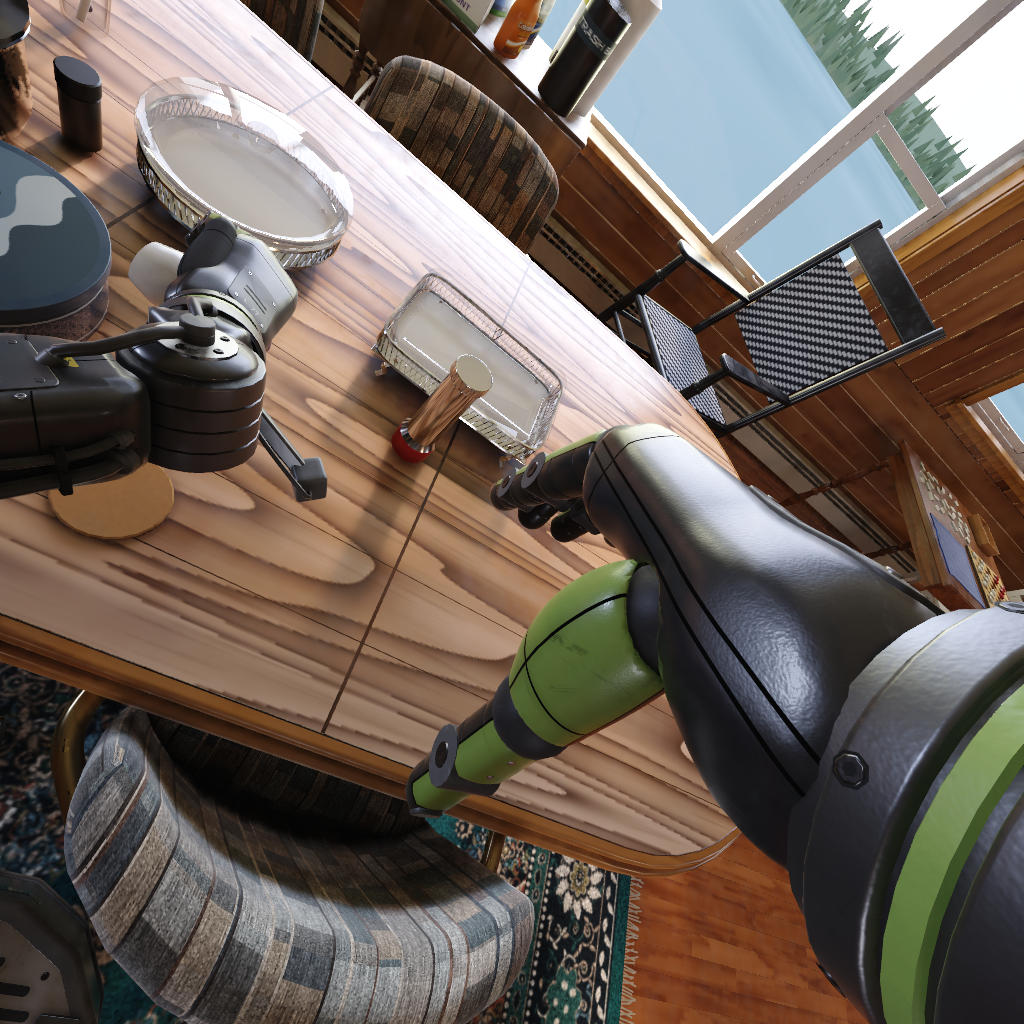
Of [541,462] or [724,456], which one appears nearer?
[541,462]

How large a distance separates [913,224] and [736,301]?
0.758 metres

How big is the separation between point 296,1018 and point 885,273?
2.500 m

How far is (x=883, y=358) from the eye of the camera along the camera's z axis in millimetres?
1805

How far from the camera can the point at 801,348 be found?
6.600 ft

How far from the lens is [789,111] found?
1731.2 cm

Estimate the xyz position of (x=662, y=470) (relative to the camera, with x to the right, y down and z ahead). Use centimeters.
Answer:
(3.4, -0.9, 11.2)

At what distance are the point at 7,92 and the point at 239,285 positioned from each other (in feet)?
1.377

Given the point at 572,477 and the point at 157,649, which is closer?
the point at 572,477

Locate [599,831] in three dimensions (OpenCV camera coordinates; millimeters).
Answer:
(109, 398, 616)

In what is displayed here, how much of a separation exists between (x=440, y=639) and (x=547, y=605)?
50.4cm

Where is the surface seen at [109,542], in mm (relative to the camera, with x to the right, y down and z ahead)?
(-358, 27, 440)

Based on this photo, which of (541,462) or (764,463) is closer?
(541,462)

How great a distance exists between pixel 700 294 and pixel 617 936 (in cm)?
257.7

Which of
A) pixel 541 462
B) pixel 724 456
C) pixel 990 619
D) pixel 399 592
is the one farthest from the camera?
pixel 724 456

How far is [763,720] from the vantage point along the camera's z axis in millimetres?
68

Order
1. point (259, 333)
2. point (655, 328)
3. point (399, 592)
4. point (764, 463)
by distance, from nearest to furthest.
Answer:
point (259, 333) < point (399, 592) < point (655, 328) < point (764, 463)

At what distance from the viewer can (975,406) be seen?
8.690 ft

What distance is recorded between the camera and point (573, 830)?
0.597 meters

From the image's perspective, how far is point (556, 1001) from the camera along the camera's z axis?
4.009 ft

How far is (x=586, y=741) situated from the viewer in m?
0.656

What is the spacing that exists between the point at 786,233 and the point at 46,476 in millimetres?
11681

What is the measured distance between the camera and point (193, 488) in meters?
0.496
